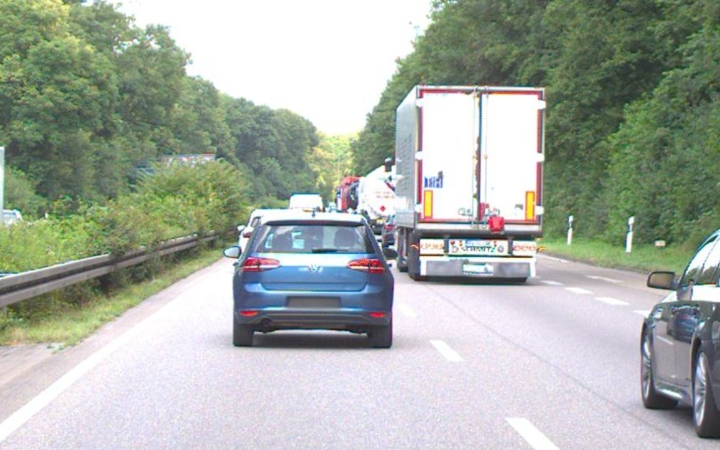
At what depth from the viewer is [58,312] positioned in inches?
1333

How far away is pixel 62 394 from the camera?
22.4m

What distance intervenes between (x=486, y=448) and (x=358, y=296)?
11025 mm

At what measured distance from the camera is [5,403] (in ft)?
70.1

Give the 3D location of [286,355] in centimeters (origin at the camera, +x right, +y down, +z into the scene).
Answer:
(-73, 129, 2839)

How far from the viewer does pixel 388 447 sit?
1809 centimetres

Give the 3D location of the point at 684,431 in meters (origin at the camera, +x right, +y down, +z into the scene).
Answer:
(2.23, 1.41, 19.64)

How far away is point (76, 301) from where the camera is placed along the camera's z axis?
35512 millimetres

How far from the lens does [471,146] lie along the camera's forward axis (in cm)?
5646

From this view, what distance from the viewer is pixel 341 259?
29.3 m

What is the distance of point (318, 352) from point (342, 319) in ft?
1.36

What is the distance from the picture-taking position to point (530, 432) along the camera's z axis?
19.5 m

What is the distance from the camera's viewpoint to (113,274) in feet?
135

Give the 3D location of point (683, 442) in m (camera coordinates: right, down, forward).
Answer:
(2.12, 1.41, 18.74)
